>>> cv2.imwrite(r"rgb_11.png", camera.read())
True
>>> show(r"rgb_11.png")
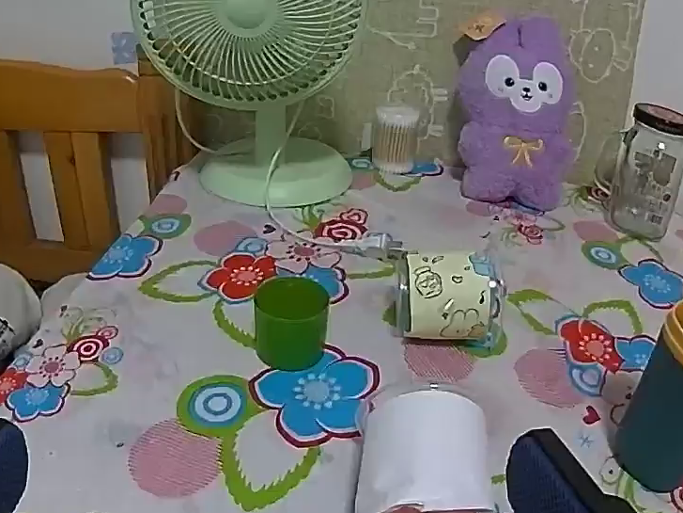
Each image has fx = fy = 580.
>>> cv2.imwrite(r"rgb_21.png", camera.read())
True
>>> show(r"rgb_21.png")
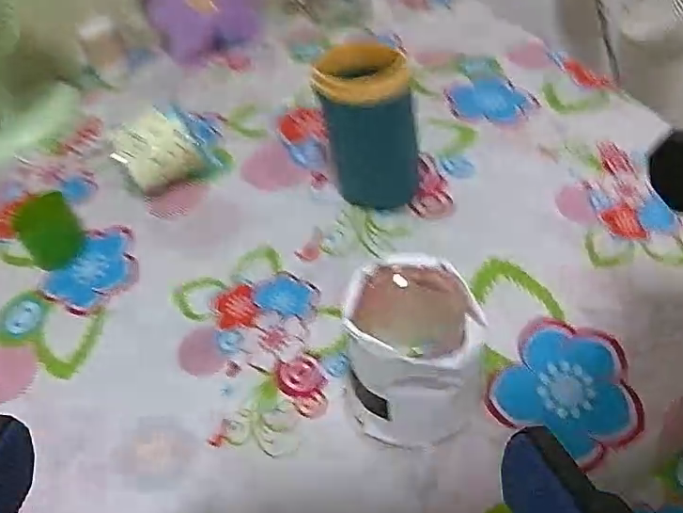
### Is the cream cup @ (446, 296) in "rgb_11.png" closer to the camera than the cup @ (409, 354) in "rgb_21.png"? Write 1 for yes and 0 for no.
0

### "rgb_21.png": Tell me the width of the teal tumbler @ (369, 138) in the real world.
5.9 cm.

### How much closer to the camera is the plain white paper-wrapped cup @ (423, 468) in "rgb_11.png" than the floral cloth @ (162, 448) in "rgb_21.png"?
6.1 cm.

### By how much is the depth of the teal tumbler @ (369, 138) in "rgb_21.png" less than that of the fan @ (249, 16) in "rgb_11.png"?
11.4 cm.

